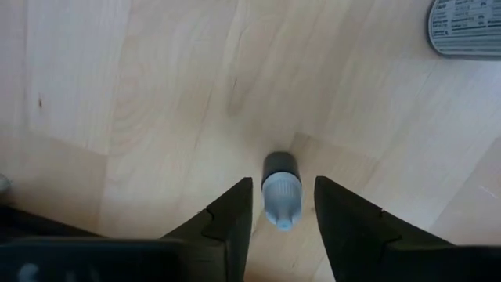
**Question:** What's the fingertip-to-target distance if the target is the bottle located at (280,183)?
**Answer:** roughly 0.5 cm

